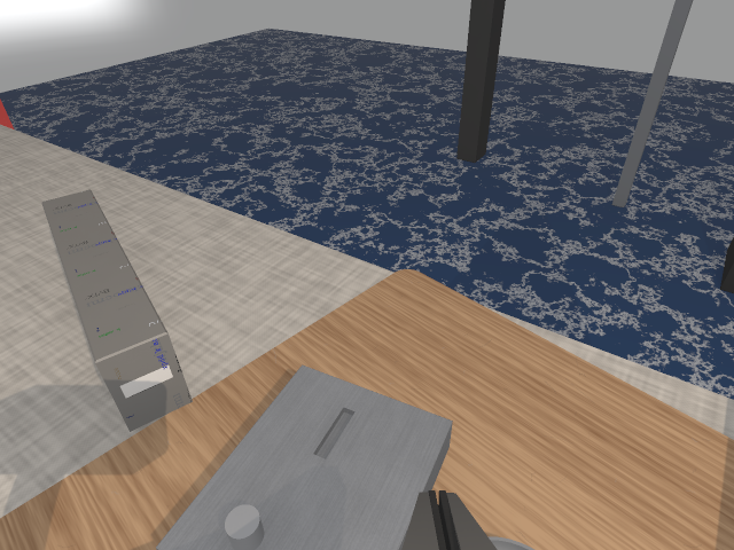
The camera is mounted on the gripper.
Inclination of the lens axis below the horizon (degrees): 36
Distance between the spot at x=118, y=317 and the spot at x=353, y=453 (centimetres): 12.5
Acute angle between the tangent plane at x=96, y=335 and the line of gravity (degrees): 90
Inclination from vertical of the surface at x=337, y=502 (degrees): 90
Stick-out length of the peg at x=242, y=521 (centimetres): 1.0
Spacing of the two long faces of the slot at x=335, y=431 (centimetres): 0.6
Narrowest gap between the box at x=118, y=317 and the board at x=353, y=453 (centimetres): 4.8
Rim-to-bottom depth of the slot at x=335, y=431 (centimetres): 0.3
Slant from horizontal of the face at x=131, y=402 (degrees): 90
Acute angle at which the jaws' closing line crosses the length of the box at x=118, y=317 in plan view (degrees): 53
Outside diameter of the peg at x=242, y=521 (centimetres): 1.2
